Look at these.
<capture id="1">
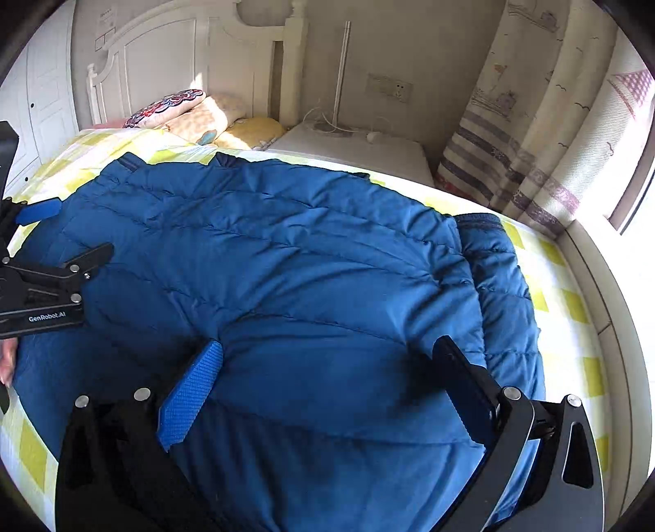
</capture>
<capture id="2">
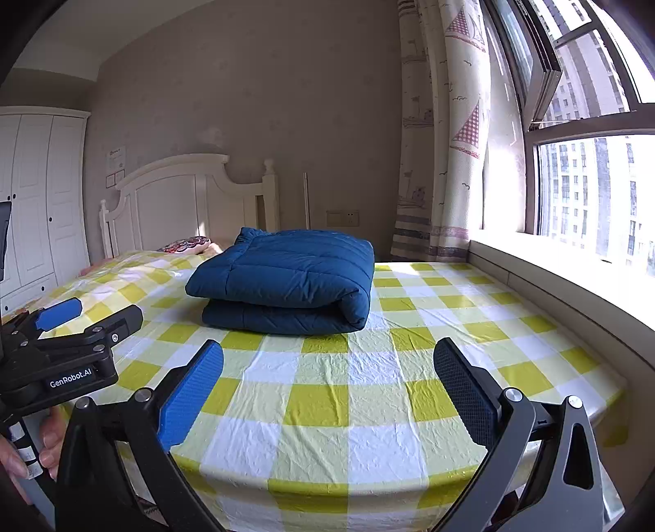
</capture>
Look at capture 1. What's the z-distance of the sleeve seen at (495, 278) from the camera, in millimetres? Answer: 150 mm
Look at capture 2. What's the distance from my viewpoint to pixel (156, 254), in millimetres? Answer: 664 mm
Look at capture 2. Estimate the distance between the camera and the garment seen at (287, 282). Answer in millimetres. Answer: 307 mm
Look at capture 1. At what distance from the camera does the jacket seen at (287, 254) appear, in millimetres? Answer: 146 mm
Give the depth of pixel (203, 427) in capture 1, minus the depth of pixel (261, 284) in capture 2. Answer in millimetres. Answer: -222 mm
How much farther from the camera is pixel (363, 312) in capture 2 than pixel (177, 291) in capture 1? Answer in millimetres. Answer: 166 mm
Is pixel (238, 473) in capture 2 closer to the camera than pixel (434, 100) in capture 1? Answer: Yes
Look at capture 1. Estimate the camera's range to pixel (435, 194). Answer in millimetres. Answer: 333 mm
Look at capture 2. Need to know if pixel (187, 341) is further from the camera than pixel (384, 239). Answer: No
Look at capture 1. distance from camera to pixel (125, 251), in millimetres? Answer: 141 mm
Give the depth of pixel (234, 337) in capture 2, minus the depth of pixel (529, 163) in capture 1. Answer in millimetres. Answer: -84 mm
